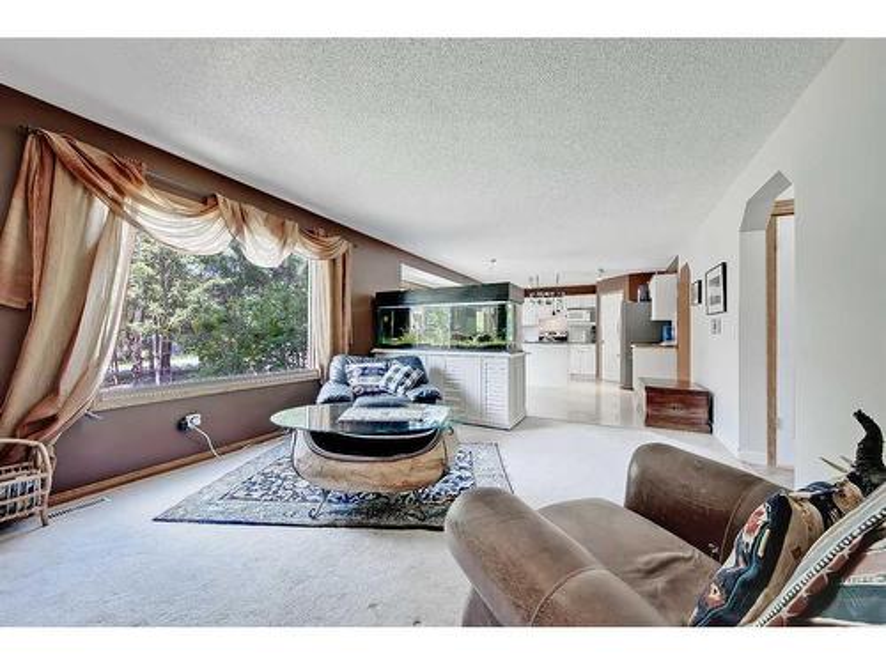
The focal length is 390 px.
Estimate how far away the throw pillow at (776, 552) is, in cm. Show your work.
Opposite edges: (841, 478), (707, 626)
Real size ≈ 35.0 cm
Apparent size = √((841 − 707)² + (626 − 478)²) = 200 px
Distance from the camera = focal length × real size / apparent size = 390 × 35.0 / 200 = 68.2 cm
